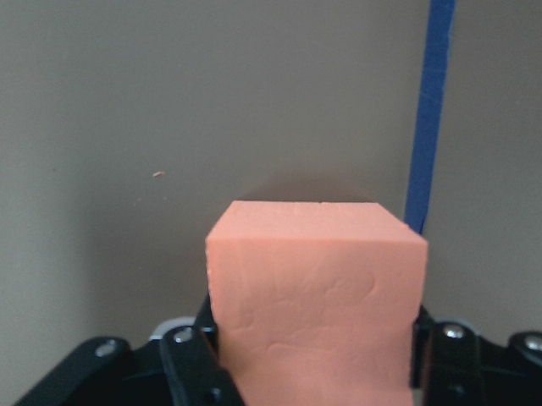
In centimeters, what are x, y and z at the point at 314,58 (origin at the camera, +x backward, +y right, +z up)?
(-16.0, 1.5, 5.8)

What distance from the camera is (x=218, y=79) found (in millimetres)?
162

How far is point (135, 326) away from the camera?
0.600 feet

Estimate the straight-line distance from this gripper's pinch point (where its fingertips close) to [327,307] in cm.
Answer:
4.4

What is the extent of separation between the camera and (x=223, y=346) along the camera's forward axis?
0.341ft

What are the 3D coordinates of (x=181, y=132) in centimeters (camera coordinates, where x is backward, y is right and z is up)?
(-16.6, -4.0, 2.9)

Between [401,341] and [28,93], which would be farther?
[28,93]

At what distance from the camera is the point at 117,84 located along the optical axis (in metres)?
0.163

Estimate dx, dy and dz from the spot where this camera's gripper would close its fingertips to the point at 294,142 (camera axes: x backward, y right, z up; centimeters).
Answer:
(-0.8, -0.5, 6.4)

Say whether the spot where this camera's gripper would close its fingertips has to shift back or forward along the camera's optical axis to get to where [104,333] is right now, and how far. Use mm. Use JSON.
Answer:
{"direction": "forward", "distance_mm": 25}

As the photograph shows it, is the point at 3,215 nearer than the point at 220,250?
No

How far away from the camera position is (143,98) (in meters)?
0.164

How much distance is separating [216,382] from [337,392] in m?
0.054

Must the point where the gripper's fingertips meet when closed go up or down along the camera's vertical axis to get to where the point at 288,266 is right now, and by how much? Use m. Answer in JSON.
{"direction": "up", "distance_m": 0.020}

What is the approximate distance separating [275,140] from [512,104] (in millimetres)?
99

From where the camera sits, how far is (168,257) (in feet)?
0.579

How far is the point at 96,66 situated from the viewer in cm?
16.1

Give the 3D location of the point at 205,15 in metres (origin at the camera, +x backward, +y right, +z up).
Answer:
(-0.158, -0.029, 0.074)

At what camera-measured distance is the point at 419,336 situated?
11.0 cm

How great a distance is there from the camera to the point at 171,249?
0.577ft

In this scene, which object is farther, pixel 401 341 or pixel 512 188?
pixel 512 188

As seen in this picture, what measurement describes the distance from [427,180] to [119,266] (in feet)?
0.460

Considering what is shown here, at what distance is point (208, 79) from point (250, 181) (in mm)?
45

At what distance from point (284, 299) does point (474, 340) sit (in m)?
0.052

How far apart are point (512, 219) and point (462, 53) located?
0.074 m
